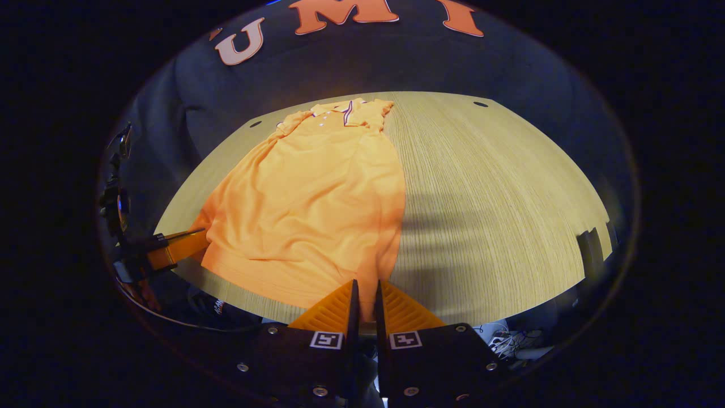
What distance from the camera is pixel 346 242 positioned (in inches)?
6.73

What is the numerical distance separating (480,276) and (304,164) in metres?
0.279

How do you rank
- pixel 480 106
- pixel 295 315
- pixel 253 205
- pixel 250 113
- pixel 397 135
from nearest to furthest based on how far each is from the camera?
pixel 295 315 < pixel 253 205 < pixel 397 135 < pixel 480 106 < pixel 250 113

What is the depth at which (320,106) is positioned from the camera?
0.451m

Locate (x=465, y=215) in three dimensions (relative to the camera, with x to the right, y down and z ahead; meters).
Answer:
(0.109, 0.007, 0.173)

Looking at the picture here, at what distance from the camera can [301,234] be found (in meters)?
0.180

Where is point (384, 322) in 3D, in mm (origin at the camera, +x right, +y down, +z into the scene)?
(12, 71, 82)

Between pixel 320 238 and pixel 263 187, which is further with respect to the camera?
pixel 263 187

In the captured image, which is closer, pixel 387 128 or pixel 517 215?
pixel 517 215

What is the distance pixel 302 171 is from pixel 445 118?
0.328 meters

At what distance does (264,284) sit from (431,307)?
0.160 metres

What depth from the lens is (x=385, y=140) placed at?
0.274 metres

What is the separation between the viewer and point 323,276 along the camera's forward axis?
0.503 feet

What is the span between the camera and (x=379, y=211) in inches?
7.43

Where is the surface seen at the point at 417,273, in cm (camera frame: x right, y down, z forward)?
(4.7, 6.3, 14.5)

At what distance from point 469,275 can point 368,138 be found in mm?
261

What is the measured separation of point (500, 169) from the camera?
207 millimetres

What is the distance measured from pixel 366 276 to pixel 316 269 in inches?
1.93

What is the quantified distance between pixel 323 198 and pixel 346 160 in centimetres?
8.2

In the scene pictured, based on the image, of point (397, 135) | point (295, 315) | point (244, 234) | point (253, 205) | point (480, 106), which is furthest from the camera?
point (480, 106)

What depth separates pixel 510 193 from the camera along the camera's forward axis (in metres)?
0.179

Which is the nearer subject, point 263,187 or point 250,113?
point 263,187

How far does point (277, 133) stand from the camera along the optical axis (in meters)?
0.343
